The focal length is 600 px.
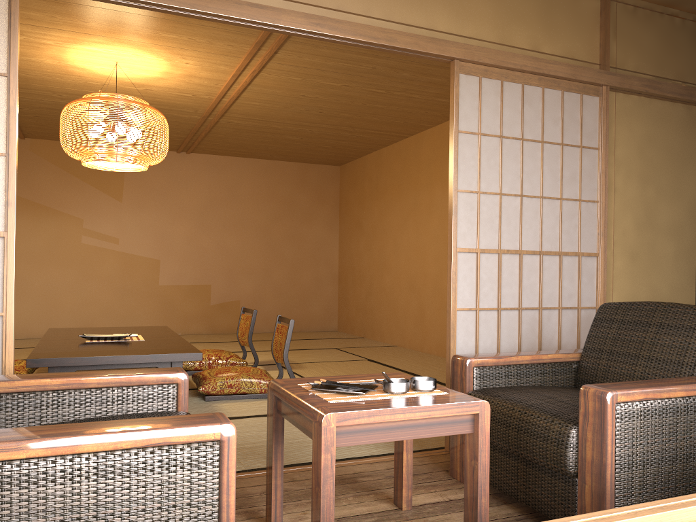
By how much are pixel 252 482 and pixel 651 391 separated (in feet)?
5.13

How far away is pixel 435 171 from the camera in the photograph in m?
6.58

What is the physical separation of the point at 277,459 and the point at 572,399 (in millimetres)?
1112

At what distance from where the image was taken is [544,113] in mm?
4616

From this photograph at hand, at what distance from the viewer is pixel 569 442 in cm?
194

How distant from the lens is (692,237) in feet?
12.2

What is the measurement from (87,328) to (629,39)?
4.69 meters

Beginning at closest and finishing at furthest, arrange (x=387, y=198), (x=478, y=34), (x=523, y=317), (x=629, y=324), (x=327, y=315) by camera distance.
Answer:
(x=629, y=324) → (x=478, y=34) → (x=523, y=317) → (x=387, y=198) → (x=327, y=315)

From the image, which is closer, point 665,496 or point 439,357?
point 665,496

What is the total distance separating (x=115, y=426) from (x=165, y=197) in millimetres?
7226

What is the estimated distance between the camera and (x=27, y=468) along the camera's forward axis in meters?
1.22

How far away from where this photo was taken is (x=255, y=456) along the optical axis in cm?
285

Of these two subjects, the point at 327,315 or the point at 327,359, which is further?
the point at 327,315

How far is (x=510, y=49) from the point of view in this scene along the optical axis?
10.4ft

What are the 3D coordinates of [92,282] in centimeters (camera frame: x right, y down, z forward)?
(-330, 12, 780)

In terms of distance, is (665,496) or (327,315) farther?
(327,315)

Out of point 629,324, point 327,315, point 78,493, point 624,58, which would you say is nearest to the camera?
point 78,493

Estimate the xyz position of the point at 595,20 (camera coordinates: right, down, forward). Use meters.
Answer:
(1.39, -1.42, 3.39)

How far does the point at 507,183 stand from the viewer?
14.1 feet

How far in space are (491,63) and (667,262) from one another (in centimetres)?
167

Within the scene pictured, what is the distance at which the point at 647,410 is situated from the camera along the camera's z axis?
1886mm

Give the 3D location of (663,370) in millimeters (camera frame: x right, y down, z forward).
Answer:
(1217, 374, 2324)

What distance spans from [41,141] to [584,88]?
6706 millimetres
